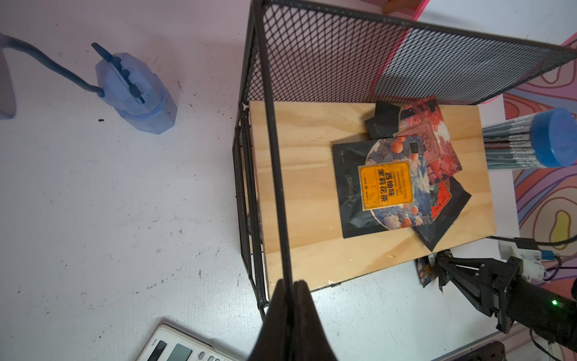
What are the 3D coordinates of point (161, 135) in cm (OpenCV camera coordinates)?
(-18.7, -5.9, 29.8)

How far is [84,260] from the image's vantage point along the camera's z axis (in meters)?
0.258

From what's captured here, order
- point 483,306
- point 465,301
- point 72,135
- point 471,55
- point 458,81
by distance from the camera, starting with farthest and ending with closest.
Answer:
point 465,301 → point 483,306 → point 72,135 → point 458,81 → point 471,55

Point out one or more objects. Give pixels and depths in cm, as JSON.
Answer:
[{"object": "tea bags", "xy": [383, 187], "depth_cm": 19.1}]

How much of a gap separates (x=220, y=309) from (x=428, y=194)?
30.3cm

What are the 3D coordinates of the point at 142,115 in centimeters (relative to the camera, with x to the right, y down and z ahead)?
(-17.5, -6.9, 24.2)

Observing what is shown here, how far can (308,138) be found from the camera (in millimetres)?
174

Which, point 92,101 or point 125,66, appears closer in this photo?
point 125,66

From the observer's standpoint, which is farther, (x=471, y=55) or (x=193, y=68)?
(x=193, y=68)

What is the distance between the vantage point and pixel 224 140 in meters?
0.323

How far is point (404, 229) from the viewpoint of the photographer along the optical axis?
200mm

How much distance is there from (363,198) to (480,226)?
0.559 feet

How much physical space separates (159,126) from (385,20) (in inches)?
11.40

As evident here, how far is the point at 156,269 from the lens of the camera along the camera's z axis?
0.278m

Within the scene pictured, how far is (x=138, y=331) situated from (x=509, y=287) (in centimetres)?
51.3

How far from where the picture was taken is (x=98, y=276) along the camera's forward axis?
0.260 meters

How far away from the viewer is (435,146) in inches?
8.27

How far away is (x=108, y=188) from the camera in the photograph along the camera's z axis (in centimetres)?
27.3
